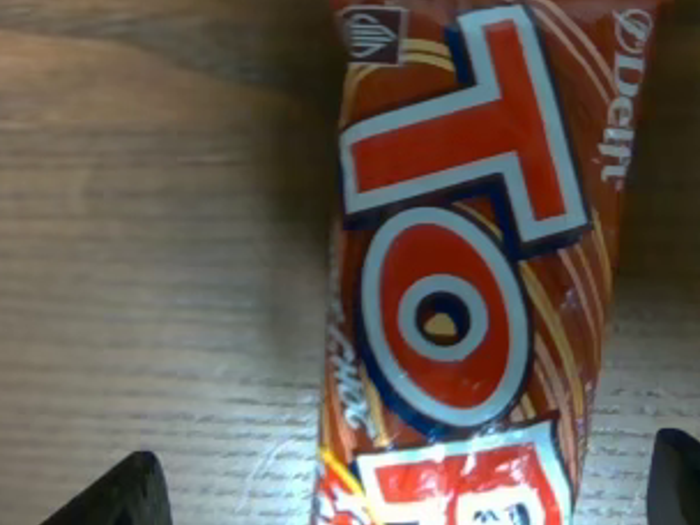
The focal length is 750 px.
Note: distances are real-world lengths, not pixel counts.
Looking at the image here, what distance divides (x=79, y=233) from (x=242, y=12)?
0.049m

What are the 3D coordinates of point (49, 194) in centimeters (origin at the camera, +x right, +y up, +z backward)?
(-5.3, 1.2, -13.5)

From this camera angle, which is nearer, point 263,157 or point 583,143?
point 583,143

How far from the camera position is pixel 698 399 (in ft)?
0.406

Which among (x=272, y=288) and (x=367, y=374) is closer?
(x=367, y=374)

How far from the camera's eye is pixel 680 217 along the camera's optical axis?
119 mm

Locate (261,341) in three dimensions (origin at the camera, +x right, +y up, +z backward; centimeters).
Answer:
(-1.5, -1.4, -13.4)

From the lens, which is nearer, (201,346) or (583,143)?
(583,143)

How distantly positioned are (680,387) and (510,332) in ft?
0.131

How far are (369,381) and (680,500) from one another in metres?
0.045

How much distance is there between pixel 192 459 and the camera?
140 millimetres

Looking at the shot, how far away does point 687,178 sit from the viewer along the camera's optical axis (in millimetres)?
118

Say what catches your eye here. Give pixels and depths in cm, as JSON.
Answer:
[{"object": "snack bar", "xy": [466, 332], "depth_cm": 10.6}]

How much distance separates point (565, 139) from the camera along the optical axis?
0.101 m

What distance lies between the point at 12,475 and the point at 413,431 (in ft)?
0.270

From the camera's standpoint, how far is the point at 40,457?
14.4 centimetres

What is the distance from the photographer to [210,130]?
0.129 meters

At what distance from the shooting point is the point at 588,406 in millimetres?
110
